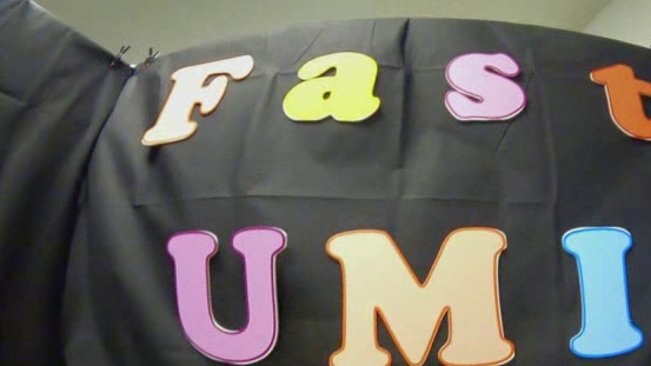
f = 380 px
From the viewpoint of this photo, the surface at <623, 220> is 58.2 centimeters away.
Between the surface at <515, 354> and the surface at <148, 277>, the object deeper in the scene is the surface at <148, 277>.
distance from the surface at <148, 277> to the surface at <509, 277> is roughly 79.7 centimeters
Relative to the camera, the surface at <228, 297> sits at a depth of 73.0 centimeters.
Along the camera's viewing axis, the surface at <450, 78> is 82.7 centimeters out.
